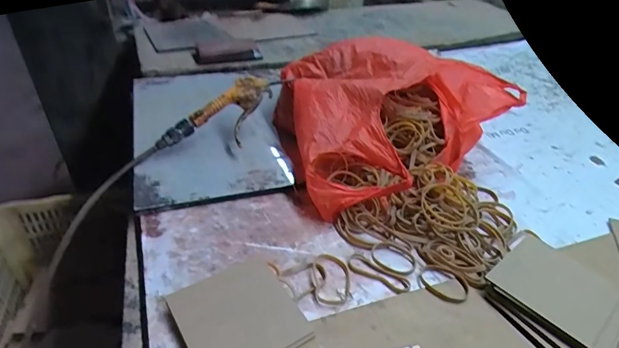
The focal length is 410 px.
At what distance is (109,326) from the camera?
0.76m

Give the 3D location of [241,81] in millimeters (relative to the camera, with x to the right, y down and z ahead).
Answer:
(-108, -148, 653)

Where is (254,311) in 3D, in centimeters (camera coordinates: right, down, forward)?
(-5.3, 13.5, 40.3)

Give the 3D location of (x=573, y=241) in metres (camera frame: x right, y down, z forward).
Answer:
(0.342, 0.087, 0.531)

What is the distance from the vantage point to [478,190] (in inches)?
22.73

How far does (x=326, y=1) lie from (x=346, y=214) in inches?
39.37

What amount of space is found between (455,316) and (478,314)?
2.5cm

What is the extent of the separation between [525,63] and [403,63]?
525 millimetres

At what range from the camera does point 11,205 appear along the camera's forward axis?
100.1 centimetres

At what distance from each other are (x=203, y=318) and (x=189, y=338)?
0.069ft

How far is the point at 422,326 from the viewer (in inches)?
16.09

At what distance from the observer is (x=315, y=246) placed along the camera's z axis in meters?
0.49

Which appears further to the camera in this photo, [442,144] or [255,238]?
[442,144]

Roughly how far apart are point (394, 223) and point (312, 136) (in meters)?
0.16

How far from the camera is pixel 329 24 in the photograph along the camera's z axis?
117.6 cm

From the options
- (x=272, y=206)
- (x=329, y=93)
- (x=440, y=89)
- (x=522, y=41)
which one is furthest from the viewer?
(x=522, y=41)

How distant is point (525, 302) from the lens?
0.42 meters

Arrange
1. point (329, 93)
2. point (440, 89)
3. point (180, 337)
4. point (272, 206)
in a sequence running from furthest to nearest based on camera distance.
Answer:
1. point (440, 89)
2. point (329, 93)
3. point (272, 206)
4. point (180, 337)

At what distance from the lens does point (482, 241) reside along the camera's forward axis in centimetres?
49.4

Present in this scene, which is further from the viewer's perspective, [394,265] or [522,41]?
[522,41]

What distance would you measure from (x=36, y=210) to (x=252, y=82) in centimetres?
71.4

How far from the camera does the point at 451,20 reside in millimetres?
1086
